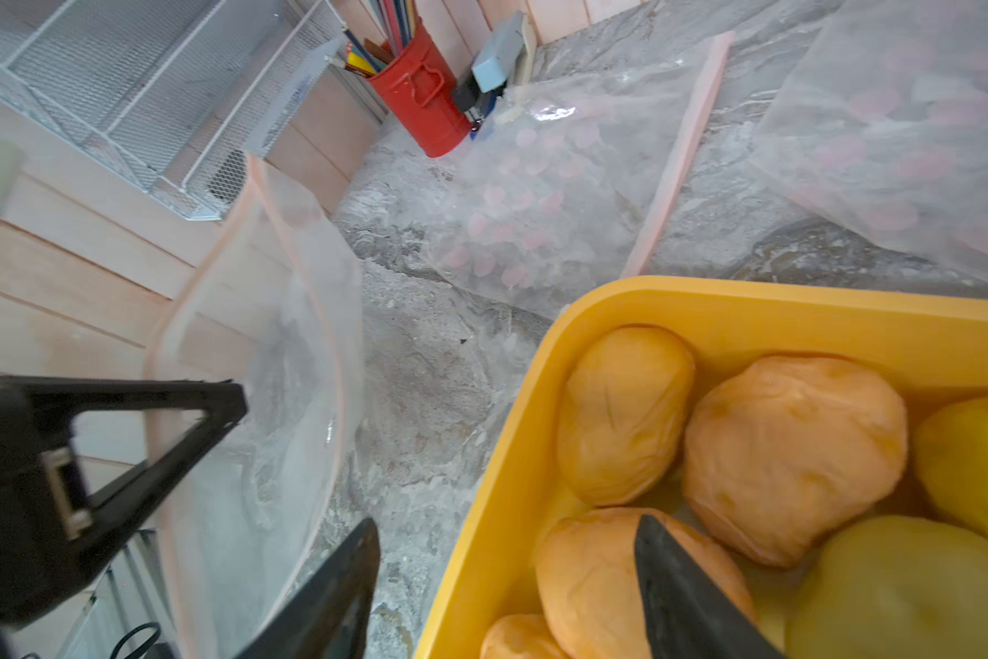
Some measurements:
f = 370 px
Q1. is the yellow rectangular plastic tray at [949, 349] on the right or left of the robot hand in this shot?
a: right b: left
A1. a: right

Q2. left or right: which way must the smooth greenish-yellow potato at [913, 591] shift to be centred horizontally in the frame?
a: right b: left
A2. b: left

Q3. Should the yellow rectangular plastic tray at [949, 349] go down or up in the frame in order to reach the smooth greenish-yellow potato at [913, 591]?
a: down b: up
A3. a: down

